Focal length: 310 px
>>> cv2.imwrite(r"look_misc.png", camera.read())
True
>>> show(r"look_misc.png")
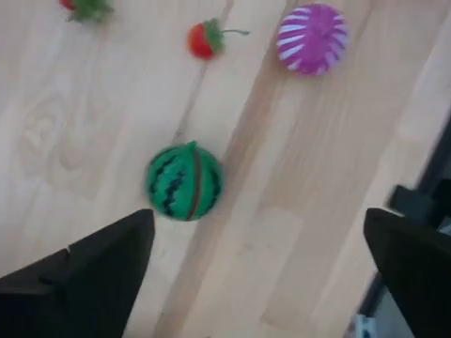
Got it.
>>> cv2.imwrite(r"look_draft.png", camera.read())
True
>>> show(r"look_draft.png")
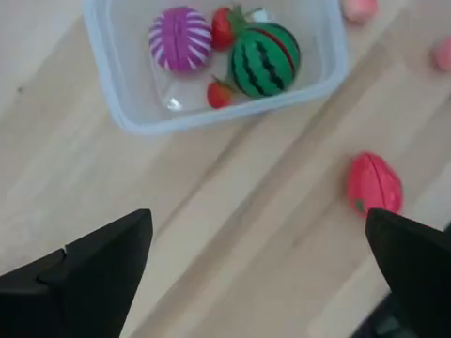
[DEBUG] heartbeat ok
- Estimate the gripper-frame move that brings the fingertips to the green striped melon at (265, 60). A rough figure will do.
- Right by 1 centimetre, up by 6 centimetres, forward by 16 centimetres.
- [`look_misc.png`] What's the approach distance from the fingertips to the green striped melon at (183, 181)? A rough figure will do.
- 11 centimetres.
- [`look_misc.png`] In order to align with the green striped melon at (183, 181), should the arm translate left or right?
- Left.
